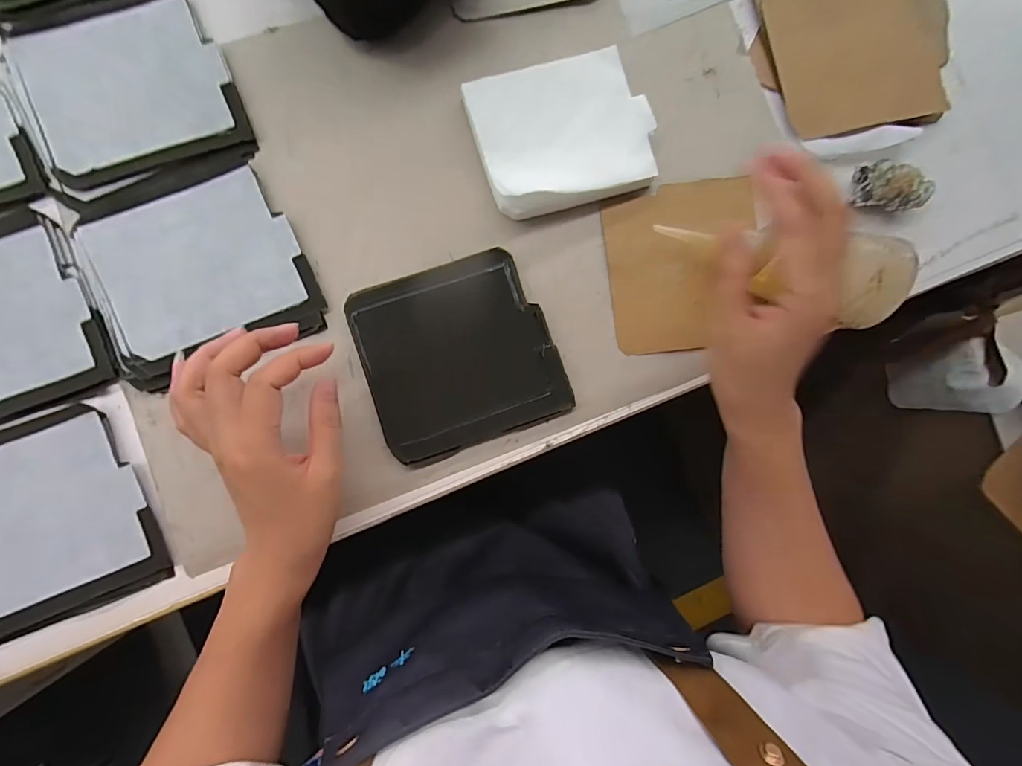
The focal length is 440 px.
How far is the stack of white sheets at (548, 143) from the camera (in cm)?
34.2
